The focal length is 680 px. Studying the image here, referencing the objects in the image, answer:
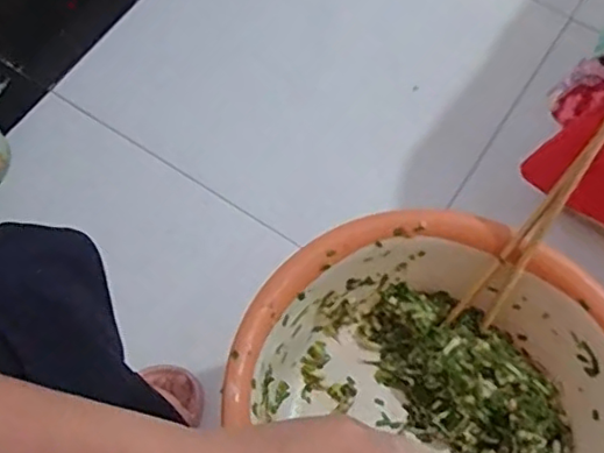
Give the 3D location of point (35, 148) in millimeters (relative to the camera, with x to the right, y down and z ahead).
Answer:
(-389, -114, 971)

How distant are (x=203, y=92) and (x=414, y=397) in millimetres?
643

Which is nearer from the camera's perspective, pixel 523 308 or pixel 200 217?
pixel 523 308

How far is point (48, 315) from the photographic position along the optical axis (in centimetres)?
41.2

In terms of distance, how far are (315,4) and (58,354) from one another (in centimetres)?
84.3

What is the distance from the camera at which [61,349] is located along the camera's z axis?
0.42 m

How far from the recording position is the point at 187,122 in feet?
3.36

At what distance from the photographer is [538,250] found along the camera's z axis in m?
0.51

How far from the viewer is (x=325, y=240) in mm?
504

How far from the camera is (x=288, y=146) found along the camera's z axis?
103.0 cm

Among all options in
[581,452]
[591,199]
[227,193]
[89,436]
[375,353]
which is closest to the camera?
[89,436]

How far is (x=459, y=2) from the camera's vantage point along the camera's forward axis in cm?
114.8

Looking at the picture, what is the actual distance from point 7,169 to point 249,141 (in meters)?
0.35

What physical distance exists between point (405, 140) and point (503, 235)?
1.785 feet

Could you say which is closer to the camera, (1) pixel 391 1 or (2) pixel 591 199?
(2) pixel 591 199

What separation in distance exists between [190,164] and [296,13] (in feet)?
1.02

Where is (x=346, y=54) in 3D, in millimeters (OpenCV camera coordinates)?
(68, -272, 1097)

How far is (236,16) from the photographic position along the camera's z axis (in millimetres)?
1095

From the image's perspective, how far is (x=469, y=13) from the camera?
1142 mm

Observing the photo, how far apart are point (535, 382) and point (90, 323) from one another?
0.34 meters

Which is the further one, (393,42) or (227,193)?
(393,42)

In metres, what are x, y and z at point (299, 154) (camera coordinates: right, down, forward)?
(-0.005, -0.108, 1.027)

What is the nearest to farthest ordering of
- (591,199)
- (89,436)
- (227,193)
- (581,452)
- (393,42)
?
(89,436), (581,452), (591,199), (227,193), (393,42)
